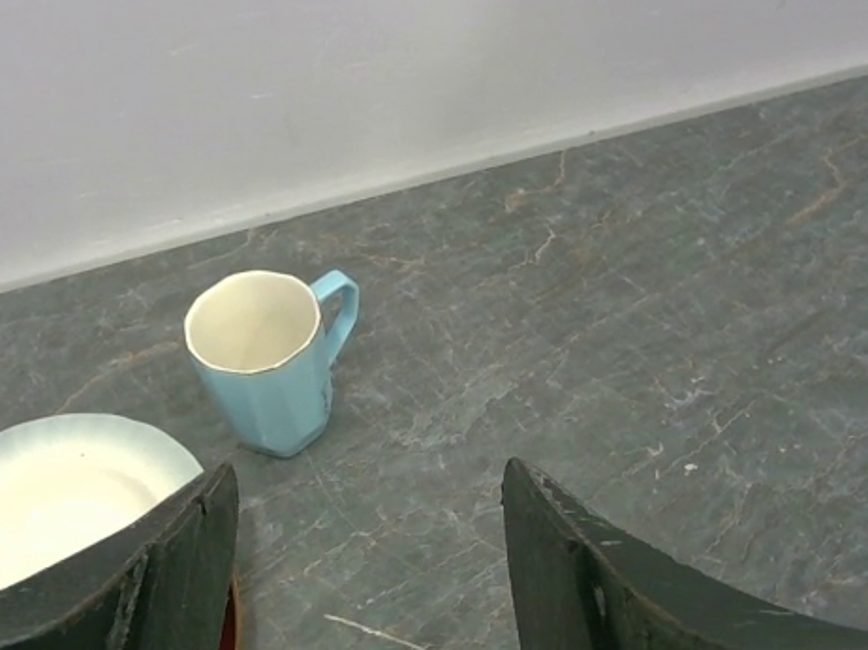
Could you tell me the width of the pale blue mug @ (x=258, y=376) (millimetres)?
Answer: around 91 mm
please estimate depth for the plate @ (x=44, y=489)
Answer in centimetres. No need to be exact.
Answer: around 45 cm
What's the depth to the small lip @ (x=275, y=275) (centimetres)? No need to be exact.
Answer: around 46 cm
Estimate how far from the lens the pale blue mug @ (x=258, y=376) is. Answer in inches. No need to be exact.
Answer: around 16 in
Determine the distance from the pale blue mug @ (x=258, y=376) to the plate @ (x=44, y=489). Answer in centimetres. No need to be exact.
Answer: around 16 cm
